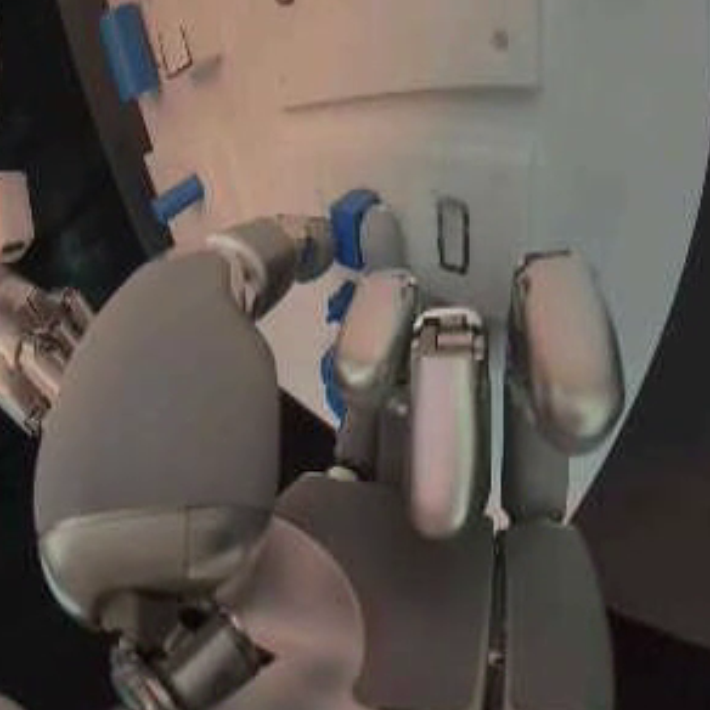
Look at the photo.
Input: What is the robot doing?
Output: A robot hand is gripping a small blue piece over a pale board, perhaps to insert it into a slot.
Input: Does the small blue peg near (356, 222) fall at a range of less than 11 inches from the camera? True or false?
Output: True.
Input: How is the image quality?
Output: Dim, soft and slightly blurry.
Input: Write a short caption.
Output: A metallic robot hand holds a blue piece above a pale surface with other blue parts nearby.
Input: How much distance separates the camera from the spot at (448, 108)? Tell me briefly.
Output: Around 3.6 inches.
